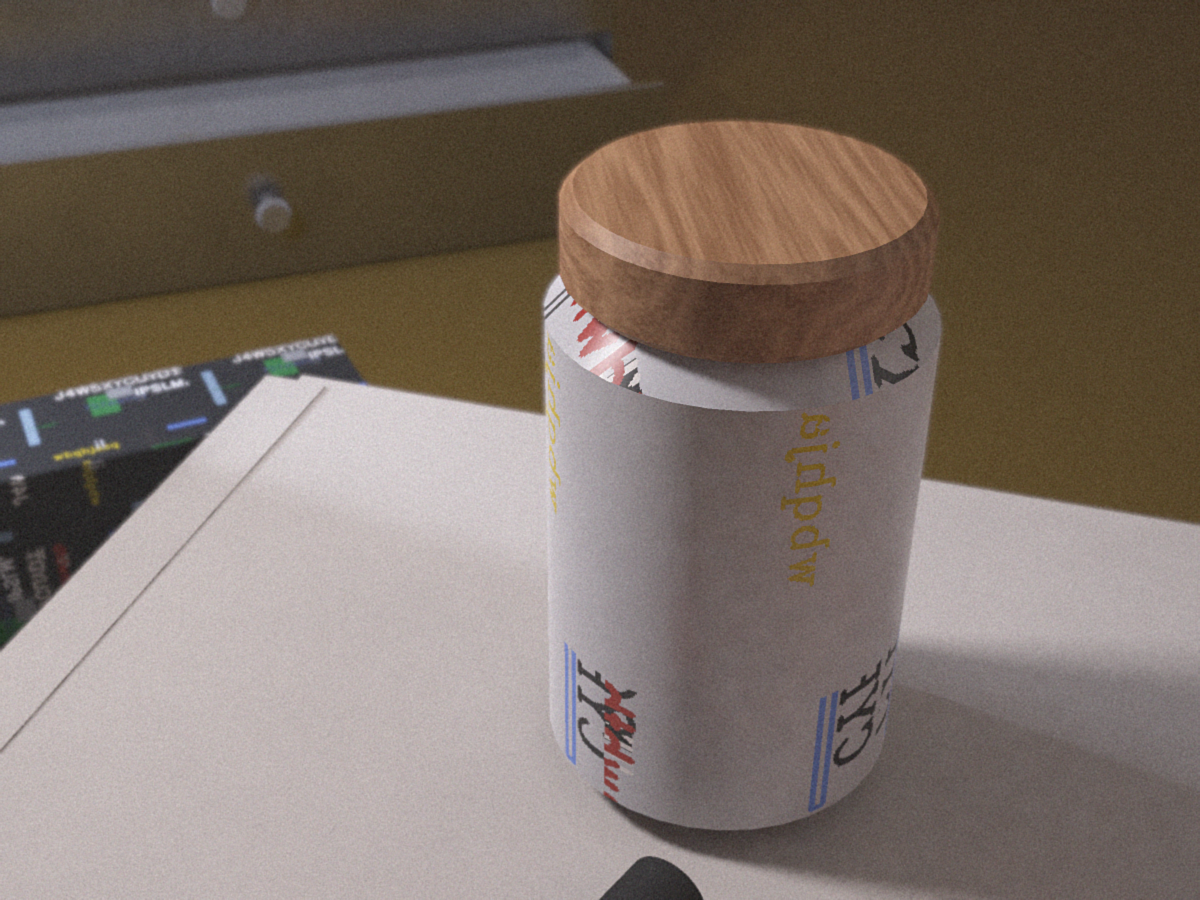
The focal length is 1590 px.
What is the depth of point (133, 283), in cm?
130.2
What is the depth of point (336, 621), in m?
0.314
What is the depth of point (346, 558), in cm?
33.2
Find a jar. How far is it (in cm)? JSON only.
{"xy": [734, 463], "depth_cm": 22.1}
